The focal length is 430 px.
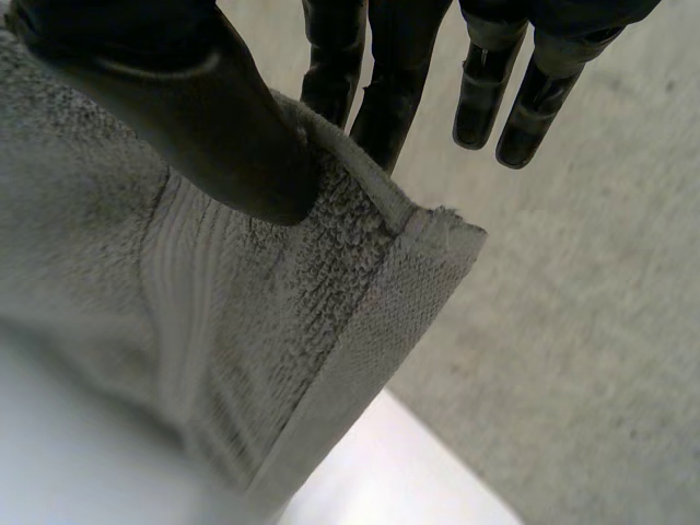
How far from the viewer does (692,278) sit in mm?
559

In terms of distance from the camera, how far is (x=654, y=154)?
1.869ft

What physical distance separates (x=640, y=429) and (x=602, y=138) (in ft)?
1.33

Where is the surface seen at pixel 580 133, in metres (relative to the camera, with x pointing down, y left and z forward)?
(-0.176, -0.329, 0.602)

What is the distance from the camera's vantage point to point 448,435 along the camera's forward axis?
686 millimetres

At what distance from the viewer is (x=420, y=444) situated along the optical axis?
2.159ft

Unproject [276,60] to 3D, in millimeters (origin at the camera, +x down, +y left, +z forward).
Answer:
(-359, 126, 776)

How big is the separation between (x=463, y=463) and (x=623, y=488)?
21.9 cm

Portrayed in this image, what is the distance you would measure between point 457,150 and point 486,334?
0.939 feet

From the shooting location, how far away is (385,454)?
2.006ft

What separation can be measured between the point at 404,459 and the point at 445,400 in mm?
119

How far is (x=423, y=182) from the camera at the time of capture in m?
0.69

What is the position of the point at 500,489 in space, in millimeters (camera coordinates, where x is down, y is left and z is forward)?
(355, -238, 659)

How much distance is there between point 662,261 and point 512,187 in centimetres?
21.8

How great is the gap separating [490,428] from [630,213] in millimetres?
371

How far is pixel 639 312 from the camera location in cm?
58.3

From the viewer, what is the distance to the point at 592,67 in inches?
23.28

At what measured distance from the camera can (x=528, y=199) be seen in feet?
2.07
